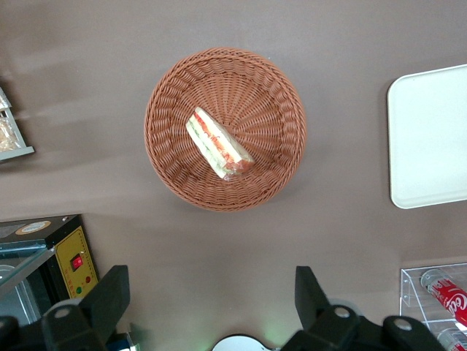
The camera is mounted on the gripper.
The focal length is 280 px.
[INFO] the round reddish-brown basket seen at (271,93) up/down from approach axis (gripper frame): up by 0.147 m
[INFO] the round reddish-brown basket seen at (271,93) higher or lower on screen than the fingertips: higher
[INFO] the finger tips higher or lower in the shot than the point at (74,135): lower
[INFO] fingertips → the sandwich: 0.328 m
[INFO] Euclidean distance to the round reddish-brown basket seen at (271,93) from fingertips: 0.421 m
